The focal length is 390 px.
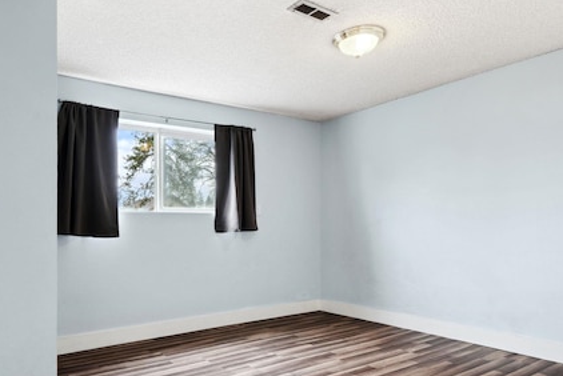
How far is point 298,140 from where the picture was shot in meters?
5.37

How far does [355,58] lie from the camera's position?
3.53 m

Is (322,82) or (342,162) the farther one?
(342,162)

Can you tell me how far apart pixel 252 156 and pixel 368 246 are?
1.78m

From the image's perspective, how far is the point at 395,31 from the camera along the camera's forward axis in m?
3.15

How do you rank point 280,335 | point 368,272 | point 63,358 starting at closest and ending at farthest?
1. point 63,358
2. point 280,335
3. point 368,272

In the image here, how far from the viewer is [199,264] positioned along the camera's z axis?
4.23m

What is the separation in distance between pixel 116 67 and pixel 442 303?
3.91m

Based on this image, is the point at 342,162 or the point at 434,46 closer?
the point at 434,46

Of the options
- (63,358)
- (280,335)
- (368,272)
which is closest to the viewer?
(63,358)

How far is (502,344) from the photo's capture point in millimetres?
3769

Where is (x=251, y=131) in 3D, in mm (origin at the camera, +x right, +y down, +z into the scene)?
(-387, -667, 4798)

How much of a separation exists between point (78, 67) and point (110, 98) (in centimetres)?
46

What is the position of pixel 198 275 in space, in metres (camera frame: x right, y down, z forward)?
(-0.93, 0.97, 4.20)

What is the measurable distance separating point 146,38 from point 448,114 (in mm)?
3068

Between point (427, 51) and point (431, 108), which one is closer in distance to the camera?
point (427, 51)

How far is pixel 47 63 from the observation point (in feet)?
6.77

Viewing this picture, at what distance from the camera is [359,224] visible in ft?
16.6

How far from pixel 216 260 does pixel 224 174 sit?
1.00 m

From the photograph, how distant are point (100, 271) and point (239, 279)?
5.36 ft

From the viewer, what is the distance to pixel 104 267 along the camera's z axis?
354 cm

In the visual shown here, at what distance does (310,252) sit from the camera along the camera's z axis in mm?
5342

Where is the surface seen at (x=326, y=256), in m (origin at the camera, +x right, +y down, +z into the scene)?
(0.58, 0.95, 5.38)
